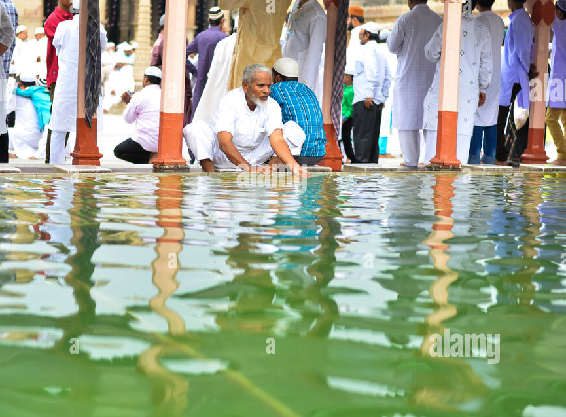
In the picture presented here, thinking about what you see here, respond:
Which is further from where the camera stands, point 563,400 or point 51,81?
point 51,81

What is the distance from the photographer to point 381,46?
39.4 feet

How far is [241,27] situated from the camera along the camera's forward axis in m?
8.82

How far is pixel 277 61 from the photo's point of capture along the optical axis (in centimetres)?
770

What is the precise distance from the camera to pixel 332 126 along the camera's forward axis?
32.9 ft

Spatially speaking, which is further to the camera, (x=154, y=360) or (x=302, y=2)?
(x=302, y=2)

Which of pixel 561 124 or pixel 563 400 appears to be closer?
pixel 563 400

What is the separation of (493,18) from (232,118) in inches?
167

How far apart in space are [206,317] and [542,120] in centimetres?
914

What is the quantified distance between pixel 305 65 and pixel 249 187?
329 centimetres

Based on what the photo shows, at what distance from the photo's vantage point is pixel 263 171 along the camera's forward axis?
7.65 metres

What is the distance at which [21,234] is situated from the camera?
165 inches

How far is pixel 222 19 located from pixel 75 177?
3.00m

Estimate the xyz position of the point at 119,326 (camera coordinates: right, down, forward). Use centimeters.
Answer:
(-44, 32, 266)

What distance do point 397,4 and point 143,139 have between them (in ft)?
80.5

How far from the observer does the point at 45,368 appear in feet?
7.39

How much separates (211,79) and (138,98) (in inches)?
29.1

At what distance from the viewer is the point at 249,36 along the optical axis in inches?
347

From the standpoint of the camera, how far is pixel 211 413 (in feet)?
6.57

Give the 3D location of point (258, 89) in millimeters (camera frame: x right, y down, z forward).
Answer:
(-179, -856, 7130)

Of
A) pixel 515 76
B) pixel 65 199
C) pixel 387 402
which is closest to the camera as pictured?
pixel 387 402

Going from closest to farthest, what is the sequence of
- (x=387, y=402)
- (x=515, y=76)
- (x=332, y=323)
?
(x=387, y=402)
(x=332, y=323)
(x=515, y=76)

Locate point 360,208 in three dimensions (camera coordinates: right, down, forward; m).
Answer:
(0.45, 0.00, 5.78)
